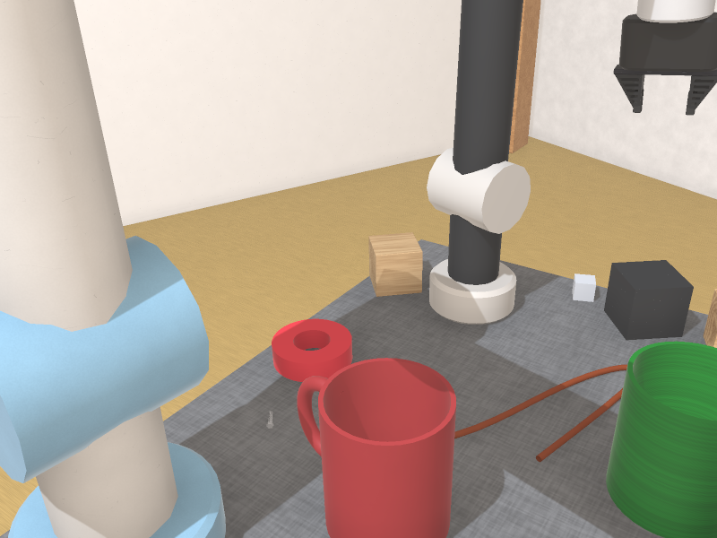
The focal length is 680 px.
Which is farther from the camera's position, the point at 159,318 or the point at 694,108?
the point at 694,108

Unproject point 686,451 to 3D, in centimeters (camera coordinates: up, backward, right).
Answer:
(-10.3, -38.3, 18.5)

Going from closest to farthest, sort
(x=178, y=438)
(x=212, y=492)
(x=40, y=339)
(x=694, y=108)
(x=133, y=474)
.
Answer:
(x=40, y=339)
(x=133, y=474)
(x=212, y=492)
(x=178, y=438)
(x=694, y=108)

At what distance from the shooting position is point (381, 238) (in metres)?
0.697

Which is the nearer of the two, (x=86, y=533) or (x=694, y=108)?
(x=86, y=533)

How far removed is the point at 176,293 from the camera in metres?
0.345

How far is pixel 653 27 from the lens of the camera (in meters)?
0.708

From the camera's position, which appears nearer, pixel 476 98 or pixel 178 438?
pixel 178 438

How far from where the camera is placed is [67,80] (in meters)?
0.280

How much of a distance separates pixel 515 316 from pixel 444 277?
77 mm

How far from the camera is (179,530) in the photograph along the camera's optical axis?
1.265ft

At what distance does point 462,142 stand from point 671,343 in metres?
0.237

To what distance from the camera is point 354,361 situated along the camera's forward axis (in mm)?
586

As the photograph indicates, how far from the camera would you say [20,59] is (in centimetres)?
26.2

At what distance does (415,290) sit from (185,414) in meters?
0.265

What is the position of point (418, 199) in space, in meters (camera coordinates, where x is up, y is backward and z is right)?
(0.293, -2.871, 0.252)

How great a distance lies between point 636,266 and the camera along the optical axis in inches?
24.35

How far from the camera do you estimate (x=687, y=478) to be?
0.390 metres

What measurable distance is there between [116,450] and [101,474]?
15 millimetres

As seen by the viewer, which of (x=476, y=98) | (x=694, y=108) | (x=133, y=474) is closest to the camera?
(x=133, y=474)

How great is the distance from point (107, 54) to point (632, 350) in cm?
231.0

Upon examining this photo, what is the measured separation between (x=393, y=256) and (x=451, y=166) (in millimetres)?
113

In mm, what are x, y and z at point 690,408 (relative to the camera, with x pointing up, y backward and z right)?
(-93, -456, 223)
